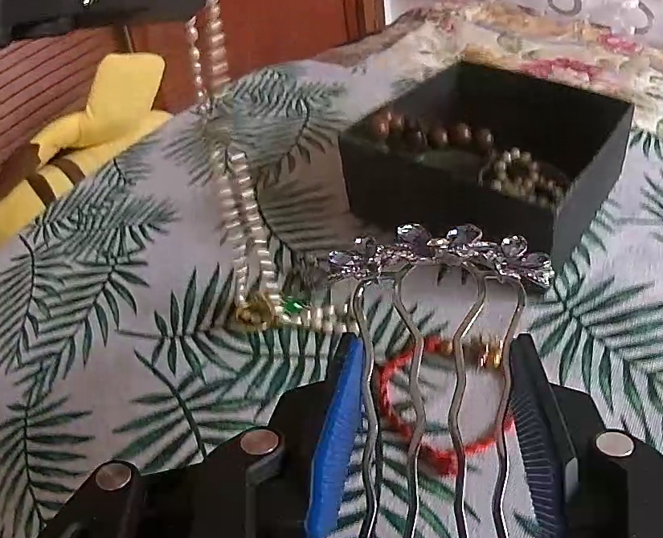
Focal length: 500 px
<question>Would you say point (386, 529) sits under 10 inches away from the camera? Write 1 for yes and 0 for no.</question>
<answer>1</answer>
<question>Compare point (47, 263) with point (405, 27): which one is closer to the camera?</question>
<answer>point (47, 263)</answer>
<question>Can you tell how far point (460, 207) is from the camera? Measure in inches.</question>
<answer>8.8 inches</answer>
<question>Determine the additional camera distance of point (364, 61) over point (280, 445). Measure in inches.</question>
<answer>38.4 inches</answer>
